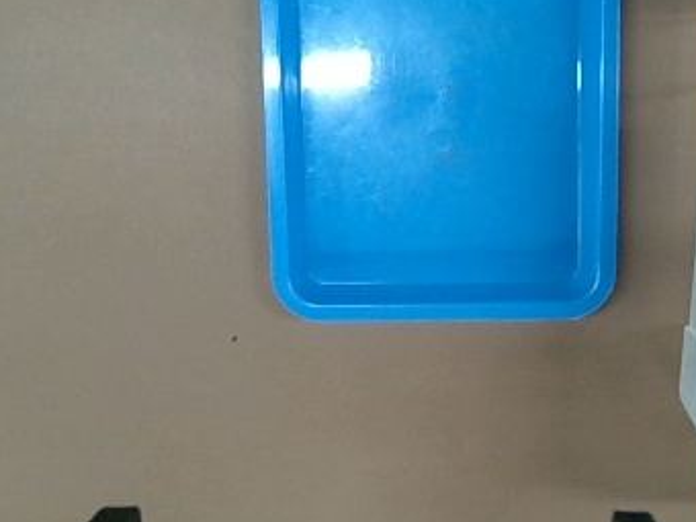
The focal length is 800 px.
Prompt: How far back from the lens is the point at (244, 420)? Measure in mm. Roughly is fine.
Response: 671 mm.

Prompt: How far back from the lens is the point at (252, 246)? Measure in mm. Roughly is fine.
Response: 647 mm.

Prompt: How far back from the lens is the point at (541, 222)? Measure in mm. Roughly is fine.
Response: 615 mm.

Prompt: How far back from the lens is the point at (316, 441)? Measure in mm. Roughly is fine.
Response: 666 mm.

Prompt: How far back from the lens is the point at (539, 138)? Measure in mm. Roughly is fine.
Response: 606 mm.

